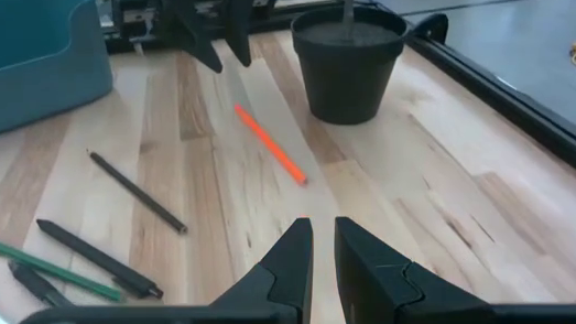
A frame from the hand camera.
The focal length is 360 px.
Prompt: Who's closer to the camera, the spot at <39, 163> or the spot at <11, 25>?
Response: spot at <39, 163>

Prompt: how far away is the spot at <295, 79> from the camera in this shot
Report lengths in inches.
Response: 19.6

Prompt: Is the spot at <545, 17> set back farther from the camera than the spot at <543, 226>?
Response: Yes

